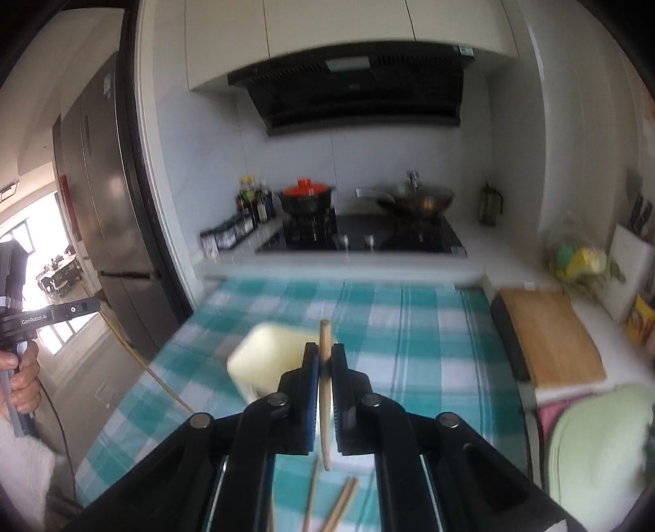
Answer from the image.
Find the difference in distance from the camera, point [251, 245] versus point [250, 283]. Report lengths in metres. 0.158 metres
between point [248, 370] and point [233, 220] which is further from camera point [233, 220]
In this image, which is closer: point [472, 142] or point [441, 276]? point [441, 276]
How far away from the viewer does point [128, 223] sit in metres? 0.822 metres
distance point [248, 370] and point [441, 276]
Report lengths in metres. 0.576 metres
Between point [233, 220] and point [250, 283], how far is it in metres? 0.357 metres
